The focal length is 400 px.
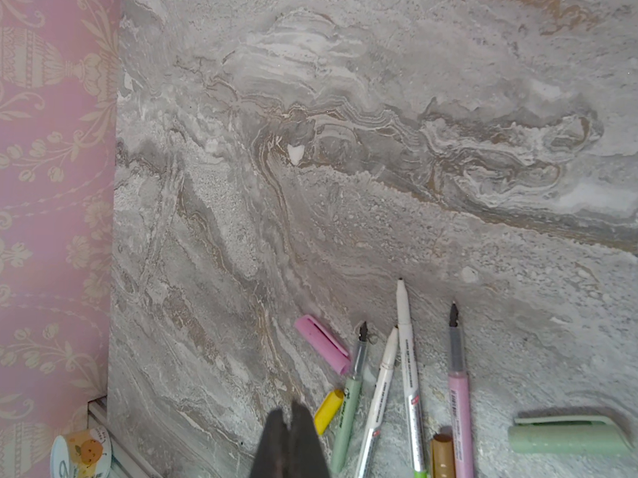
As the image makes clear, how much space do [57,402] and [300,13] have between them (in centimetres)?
66.9

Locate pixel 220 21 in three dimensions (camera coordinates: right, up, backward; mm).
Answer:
(-112, 230, -425)

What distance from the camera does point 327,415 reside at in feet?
1.137

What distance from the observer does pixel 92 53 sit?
2.000 feet

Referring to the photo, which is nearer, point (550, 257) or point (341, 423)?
point (550, 257)

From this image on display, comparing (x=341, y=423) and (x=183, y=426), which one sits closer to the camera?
(x=341, y=423)

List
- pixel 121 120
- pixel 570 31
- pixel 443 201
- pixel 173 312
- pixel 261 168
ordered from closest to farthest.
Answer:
pixel 570 31 → pixel 443 201 → pixel 261 168 → pixel 173 312 → pixel 121 120

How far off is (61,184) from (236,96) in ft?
1.244

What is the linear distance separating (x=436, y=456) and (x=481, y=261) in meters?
0.127

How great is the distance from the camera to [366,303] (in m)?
0.328

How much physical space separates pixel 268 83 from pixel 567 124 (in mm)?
254

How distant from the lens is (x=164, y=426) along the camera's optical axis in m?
0.527

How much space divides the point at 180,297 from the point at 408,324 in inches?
12.01

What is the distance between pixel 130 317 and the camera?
1.898 feet

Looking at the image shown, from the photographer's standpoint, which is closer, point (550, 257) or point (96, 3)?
point (550, 257)

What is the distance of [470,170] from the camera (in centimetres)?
27.3

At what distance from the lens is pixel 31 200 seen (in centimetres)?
57.1

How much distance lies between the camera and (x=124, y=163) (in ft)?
1.892

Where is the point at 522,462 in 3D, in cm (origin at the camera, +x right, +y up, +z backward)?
(12.2, -12.6, -26.8)

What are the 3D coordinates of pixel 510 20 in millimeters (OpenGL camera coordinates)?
(119, 129, -252)

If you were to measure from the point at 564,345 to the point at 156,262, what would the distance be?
0.454 meters

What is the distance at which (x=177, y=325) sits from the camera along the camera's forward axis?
0.500m

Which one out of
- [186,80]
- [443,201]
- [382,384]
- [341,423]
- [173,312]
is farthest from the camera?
[173,312]
